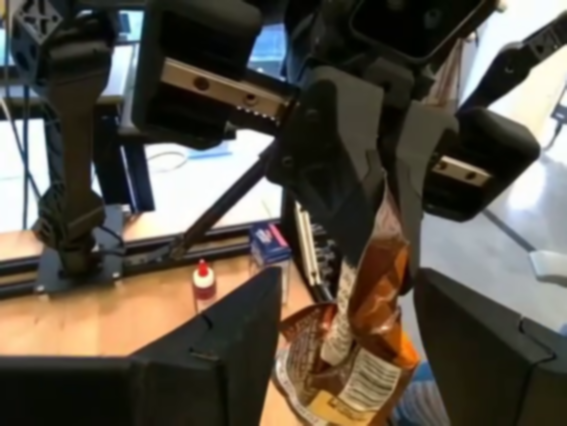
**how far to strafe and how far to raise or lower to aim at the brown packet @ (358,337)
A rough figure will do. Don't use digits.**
Zero centimetres right / two centimetres down.

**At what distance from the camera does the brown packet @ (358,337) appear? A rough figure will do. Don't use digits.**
Twelve centimetres.

